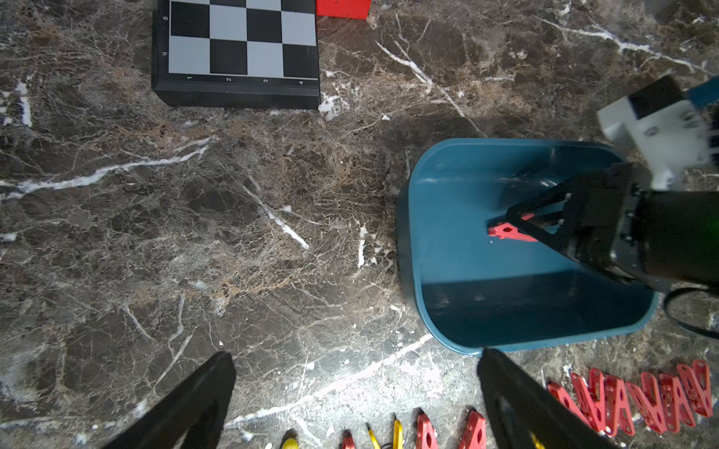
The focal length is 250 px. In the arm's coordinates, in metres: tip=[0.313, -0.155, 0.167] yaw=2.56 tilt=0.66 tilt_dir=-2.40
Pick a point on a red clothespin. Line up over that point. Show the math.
Red clothespin: at (475, 431)
Where the gripper would land: (323, 302)
Offset right in the picture ≈ 0.145 m
Offset up in the picture ≈ -0.114 m
Picture right, in the arm's axes = (cos(yaw), sin(yaw)) = (cos(2.56), sin(2.56)) = (-0.836, 0.549)
Picture up, in the arm's axes = (-sin(yaw), cos(yaw)) = (-0.549, -0.836)
Move = offset right · picture right + offset up · picture up = 0.145 · (-0.836, 0.549) + (-0.114) · (-0.549, -0.836) = (-0.059, 0.175) m
Target = tip + move = (0.313, -0.155) + (-0.059, 0.175) = (0.254, 0.020) m
Length of the move = √((-0.059)² + 0.175²) = 0.185 m
Lined up before moving (within 0.02 m)? 0.185 ≥ 0.02, so no
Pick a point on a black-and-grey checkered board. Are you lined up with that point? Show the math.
Black-and-grey checkered board: at (238, 38)
Where the gripper would land: (323, 302)
Offset right in the picture ≈ -0.084 m
Offset up in the picture ≈ 0.225 m
Picture right, in the arm's axes = (cos(yaw), sin(yaw)) = (cos(2.56), sin(2.56)) = (-0.836, 0.549)
Picture up, in the arm's axes = (-sin(yaw), cos(yaw)) = (-0.549, -0.836)
Move = offset right · picture right + offset up · picture up = -0.084 · (-0.836, 0.549) + 0.225 · (-0.549, -0.836) = (-0.053, -0.234) m
Target = tip + move = (0.313, -0.155) + (-0.053, -0.234) = (0.260, -0.389) m
Length of the move = √((-0.053)² + (-0.234)²) = 0.240 m
Lined up (within 0.02 m)? 0.240 ≥ 0.02, so no
